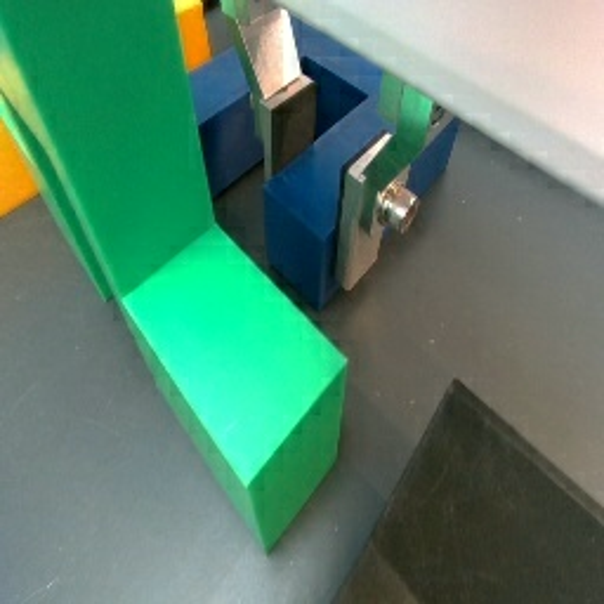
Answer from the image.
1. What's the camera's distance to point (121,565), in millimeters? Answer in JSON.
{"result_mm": 105}
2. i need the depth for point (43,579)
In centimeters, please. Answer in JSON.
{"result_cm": 10.4}
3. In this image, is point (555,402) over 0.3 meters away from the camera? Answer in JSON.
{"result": false}
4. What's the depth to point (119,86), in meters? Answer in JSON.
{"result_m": 0.072}
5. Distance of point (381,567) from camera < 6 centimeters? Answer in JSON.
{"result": false}
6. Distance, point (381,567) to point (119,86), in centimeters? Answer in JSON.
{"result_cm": 10.5}
